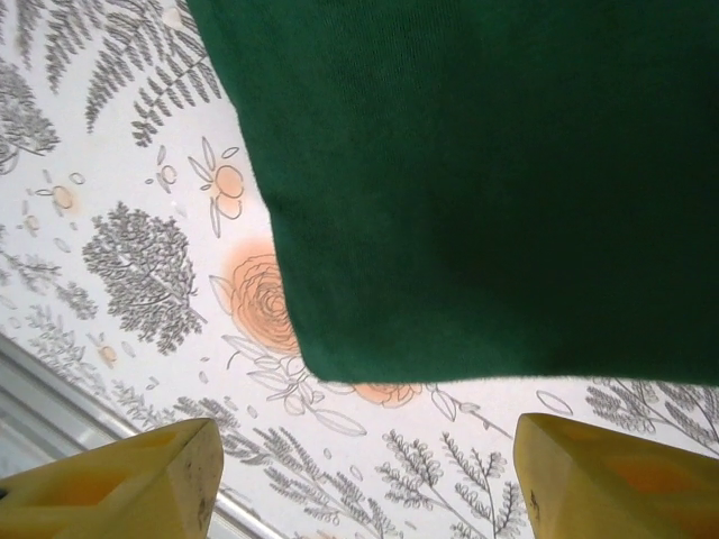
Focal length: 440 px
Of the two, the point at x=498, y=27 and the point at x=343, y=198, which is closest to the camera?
The point at x=498, y=27.
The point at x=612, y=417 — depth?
About 12.1 centimeters.
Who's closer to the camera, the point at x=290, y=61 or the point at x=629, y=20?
The point at x=629, y=20.
